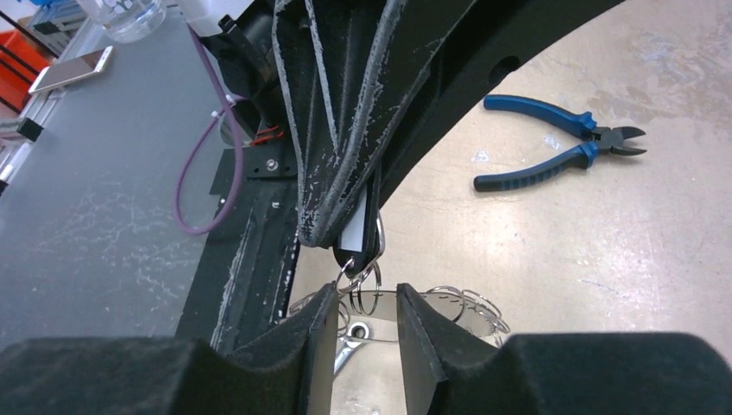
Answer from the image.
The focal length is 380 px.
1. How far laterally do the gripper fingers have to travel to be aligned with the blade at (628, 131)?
9.1 inches to the right, more or less.
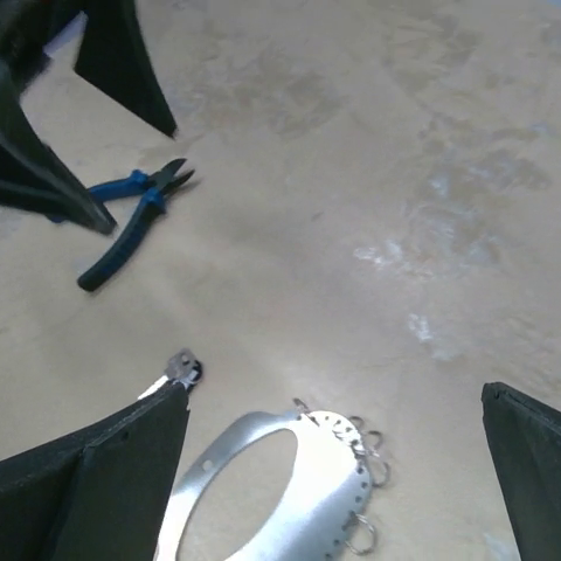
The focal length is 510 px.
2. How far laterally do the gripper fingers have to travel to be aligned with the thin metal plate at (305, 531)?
0.8 inches to the left, more or less.
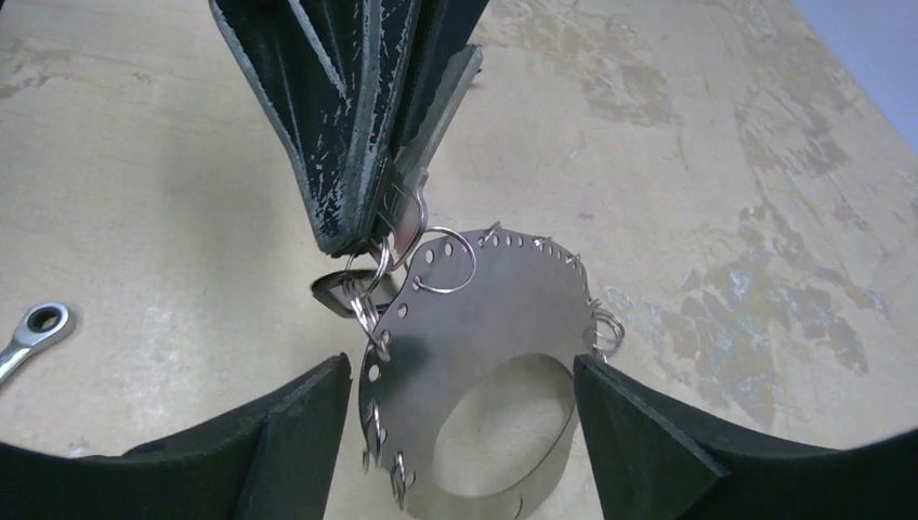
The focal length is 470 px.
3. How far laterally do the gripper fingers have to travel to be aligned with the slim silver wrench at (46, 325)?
7.8 inches to the left, more or less.
